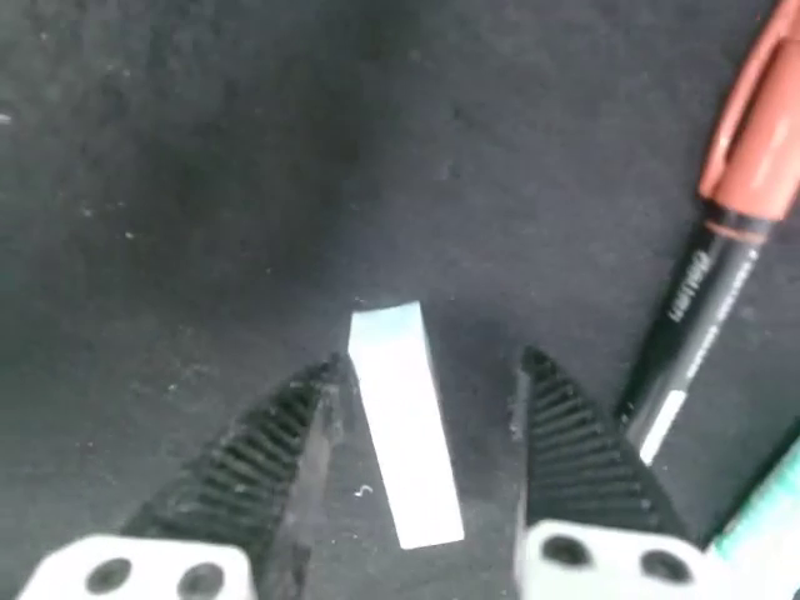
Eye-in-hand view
range the small white eraser @ (403, 426) to the marker @ (719, 269):
7 cm
